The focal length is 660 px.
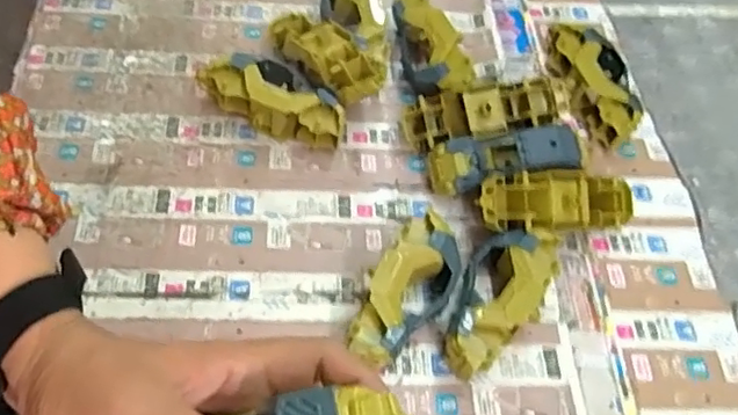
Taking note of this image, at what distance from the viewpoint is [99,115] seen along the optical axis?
28.16 inches

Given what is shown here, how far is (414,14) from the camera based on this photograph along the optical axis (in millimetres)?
789

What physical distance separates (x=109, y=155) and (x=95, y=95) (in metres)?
0.090

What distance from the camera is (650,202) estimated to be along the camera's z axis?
76.4 centimetres

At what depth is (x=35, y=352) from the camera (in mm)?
279

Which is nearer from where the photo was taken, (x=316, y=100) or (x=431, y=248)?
(x=431, y=248)

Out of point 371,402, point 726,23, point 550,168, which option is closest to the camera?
point 371,402

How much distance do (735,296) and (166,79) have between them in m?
0.657

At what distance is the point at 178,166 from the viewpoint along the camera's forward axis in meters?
0.702

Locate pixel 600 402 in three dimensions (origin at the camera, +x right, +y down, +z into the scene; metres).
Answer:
(0.210, 0.178, 0.639)

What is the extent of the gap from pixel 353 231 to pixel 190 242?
166mm

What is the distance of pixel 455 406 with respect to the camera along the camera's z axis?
616 millimetres

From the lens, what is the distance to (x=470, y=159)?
69.7 cm

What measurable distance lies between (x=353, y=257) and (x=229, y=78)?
23.7 cm

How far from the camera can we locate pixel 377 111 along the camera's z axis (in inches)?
30.71

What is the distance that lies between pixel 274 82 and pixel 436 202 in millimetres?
222

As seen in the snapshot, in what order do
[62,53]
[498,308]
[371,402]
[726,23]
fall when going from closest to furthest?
[371,402] < [498,308] < [62,53] < [726,23]

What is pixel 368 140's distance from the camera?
2.480ft

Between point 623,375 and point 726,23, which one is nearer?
point 623,375

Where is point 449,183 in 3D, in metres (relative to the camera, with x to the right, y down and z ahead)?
(0.083, -0.026, 0.702)

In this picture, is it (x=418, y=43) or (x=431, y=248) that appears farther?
(x=418, y=43)

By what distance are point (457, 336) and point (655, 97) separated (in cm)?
46.1

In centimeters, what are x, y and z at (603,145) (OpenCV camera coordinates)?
(26.6, -7.3, 77.8)
